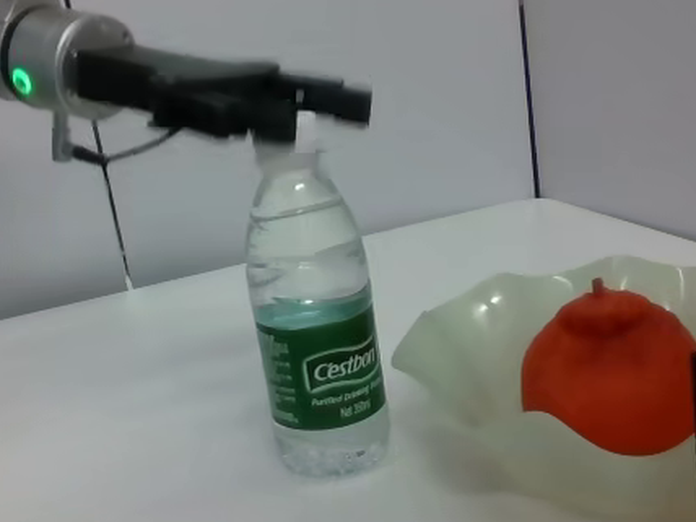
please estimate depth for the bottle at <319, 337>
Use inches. The bottle at <319, 337> sits 18.3 in from the camera.
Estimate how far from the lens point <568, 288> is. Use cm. The distance from the camera to point <568, 288> is 57.3 cm.
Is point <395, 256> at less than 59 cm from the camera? no
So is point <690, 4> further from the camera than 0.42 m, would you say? yes
